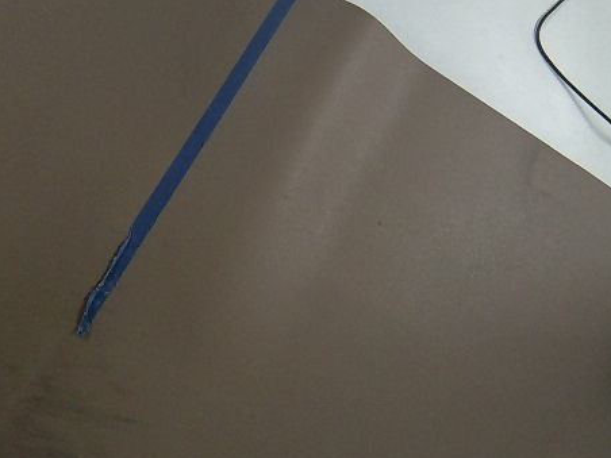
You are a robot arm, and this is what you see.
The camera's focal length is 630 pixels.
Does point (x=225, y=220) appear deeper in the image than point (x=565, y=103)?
No.

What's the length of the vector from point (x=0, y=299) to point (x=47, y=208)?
Approx. 0.052 metres.

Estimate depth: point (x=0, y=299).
Approx. 0.319 metres.

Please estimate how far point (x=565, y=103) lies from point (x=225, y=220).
Approx. 0.382 metres.

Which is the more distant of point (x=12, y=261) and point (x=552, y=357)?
Point (x=552, y=357).

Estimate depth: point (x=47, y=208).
Approx. 0.334 metres.

